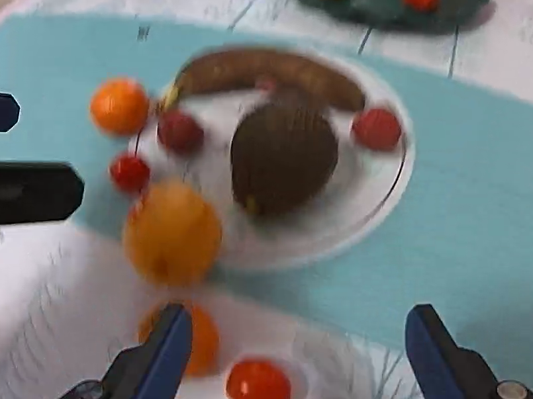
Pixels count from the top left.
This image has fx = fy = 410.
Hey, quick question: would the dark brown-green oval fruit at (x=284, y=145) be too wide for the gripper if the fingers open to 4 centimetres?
yes

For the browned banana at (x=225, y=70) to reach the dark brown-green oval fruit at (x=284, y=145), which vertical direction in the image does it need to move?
down

